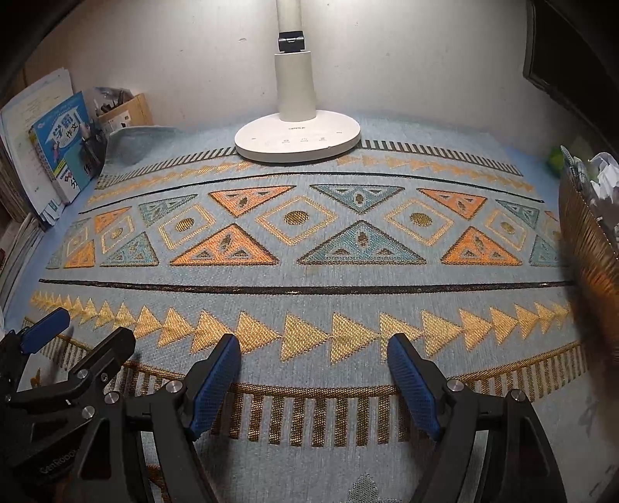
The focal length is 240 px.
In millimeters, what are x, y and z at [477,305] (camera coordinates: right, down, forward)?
(108, 20, 127)

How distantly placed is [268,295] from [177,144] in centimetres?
34.3

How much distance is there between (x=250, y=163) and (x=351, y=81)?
8.36 inches

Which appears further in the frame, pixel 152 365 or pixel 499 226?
pixel 499 226

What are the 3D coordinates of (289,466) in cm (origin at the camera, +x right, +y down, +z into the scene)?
(-1.0, 9.1, 8.6)

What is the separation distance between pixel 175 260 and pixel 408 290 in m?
0.167

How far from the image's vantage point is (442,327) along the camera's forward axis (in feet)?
0.401

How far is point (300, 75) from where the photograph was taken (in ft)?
0.701

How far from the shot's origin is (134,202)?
220mm

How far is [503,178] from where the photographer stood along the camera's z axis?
0.221 metres

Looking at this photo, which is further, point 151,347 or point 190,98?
point 190,98

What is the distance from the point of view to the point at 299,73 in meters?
0.211

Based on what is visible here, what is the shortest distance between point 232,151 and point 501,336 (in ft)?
1.074

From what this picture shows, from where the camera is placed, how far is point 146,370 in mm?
112

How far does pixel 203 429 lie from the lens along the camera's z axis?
63mm

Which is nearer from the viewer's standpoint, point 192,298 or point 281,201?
point 192,298

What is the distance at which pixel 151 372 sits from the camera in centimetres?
11.2

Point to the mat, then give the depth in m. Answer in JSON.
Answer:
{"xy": [310, 286], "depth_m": 0.143}
